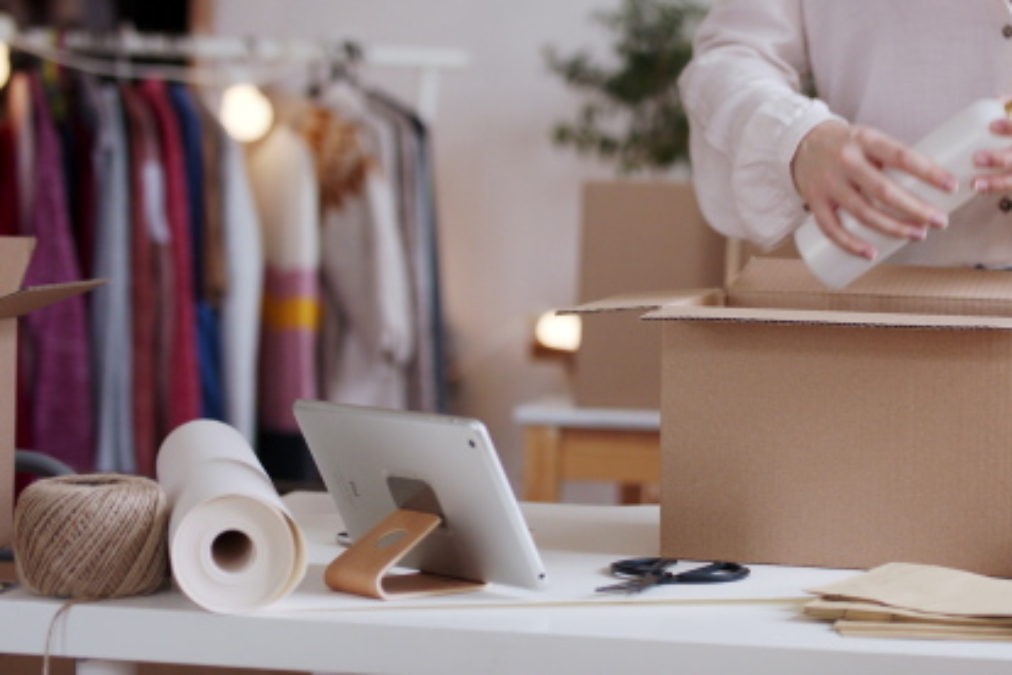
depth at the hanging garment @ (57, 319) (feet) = 13
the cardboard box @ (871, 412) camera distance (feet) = 6
